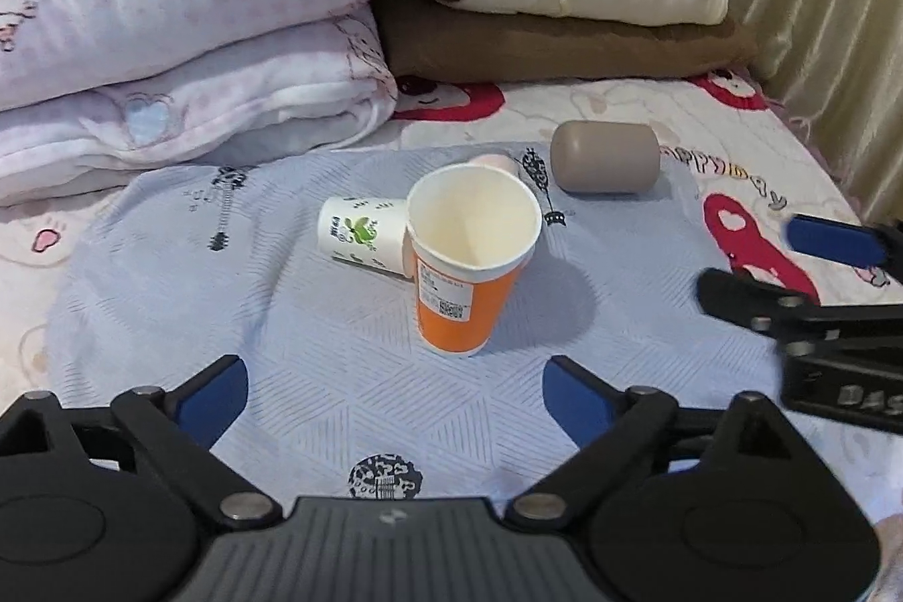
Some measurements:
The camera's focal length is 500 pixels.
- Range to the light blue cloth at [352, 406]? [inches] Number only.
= 14
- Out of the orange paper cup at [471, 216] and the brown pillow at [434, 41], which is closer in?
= orange paper cup
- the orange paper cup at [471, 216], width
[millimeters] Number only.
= 65
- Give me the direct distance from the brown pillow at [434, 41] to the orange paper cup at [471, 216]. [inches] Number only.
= 15
